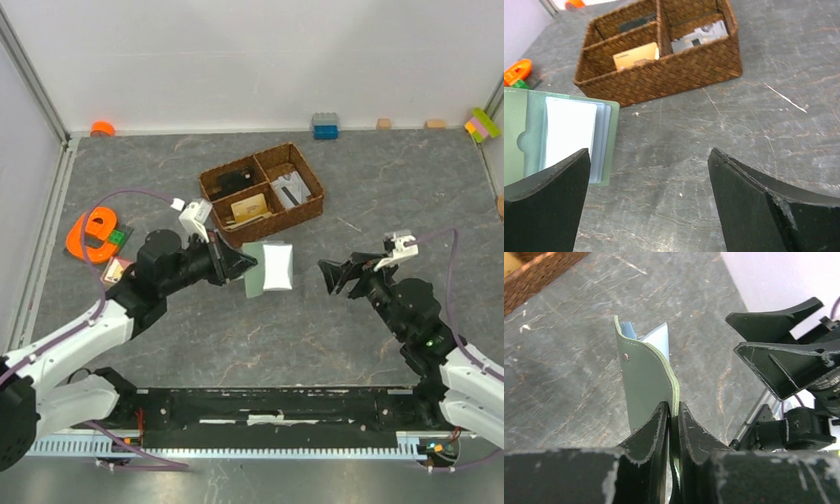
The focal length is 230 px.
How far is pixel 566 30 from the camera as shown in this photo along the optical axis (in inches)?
25.66

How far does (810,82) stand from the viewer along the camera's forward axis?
0.32 m

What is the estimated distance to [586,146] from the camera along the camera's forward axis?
0.22 meters

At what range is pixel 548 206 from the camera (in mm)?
83

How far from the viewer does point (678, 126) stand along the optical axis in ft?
1.12

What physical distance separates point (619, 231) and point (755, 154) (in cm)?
19.5

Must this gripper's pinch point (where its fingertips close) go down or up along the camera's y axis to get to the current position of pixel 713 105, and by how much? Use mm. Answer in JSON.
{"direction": "up", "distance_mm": 47}

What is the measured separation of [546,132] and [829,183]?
0.978 feet

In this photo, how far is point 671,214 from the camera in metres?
0.28

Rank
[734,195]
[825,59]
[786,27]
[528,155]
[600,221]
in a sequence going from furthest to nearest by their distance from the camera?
1. [786,27]
2. [825,59]
3. [600,221]
4. [528,155]
5. [734,195]

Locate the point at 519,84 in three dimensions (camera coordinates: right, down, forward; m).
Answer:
(-0.367, -0.101, 0.514)

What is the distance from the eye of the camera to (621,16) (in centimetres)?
45.1

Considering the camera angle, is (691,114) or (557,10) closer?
(691,114)

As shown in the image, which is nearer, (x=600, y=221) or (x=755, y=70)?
(x=600, y=221)

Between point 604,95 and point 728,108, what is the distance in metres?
0.20

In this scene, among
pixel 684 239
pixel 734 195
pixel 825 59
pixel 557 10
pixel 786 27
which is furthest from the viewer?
pixel 557 10

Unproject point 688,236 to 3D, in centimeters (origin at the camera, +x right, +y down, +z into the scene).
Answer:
(1.9, 12.4, 25.8)

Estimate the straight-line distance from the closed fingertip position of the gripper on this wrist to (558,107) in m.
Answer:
0.13

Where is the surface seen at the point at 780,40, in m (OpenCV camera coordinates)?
(0.170, -0.135, 0.372)

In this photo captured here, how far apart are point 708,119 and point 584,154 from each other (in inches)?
9.07

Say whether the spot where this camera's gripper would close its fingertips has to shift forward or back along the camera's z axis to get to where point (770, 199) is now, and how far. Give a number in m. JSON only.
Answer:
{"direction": "back", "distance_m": 0.073}

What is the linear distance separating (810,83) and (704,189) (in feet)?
0.65

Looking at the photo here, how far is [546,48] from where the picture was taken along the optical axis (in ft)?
2.07

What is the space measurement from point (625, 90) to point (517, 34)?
60.9 centimetres

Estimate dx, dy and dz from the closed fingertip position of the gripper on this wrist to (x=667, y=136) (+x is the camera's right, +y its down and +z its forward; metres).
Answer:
(0.009, -0.001, 0.190)

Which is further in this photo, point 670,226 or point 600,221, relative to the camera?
point 600,221

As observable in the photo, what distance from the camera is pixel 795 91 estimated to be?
1.038 feet
